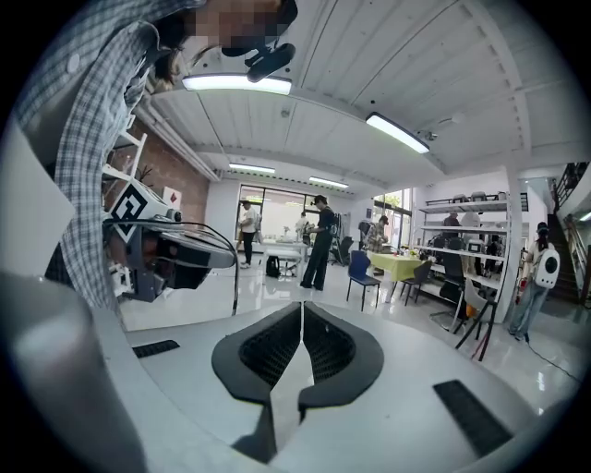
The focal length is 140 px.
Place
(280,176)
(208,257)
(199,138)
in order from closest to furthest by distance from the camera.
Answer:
(208,257) → (199,138) → (280,176)

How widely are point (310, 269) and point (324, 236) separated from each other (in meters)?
0.634

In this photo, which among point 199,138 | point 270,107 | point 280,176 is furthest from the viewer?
point 280,176

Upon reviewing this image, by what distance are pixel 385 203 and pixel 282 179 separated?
13.499 ft

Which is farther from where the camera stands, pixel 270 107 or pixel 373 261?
pixel 373 261

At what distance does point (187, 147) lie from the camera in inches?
84.15

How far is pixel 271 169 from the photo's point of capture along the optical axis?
131.00 inches

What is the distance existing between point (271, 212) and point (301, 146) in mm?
2446

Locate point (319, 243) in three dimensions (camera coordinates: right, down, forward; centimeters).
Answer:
(31.6, 12.5, 228.8)

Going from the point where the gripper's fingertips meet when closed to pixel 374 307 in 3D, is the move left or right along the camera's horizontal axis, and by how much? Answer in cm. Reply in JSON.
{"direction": "right", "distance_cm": 116.6}

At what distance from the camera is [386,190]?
13.017ft

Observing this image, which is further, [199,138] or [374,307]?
[199,138]

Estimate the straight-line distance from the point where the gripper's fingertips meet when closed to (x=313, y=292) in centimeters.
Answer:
242.5

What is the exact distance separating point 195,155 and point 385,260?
4.530 meters

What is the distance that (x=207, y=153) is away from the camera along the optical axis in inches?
109.91

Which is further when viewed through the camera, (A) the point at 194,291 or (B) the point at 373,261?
(B) the point at 373,261

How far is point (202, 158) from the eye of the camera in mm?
3284

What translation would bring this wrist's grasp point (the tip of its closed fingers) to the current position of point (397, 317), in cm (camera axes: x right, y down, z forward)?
(138.1, 109.5, 146.2)

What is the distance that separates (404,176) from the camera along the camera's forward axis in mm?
3128

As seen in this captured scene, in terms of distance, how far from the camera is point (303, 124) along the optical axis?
2018mm

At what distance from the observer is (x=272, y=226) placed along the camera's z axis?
4.679m

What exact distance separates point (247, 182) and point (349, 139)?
345.6cm

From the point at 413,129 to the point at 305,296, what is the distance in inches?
127.58

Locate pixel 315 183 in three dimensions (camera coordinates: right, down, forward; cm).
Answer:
(54.0, -183.7, 469.8)

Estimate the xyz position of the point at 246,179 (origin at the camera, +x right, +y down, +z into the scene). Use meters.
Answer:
(-1.818, -1.901, 4.369)

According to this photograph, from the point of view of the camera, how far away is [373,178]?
12.211 ft

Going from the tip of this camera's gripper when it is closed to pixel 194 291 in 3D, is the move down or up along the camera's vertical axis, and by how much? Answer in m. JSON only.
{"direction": "down", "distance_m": 0.769}
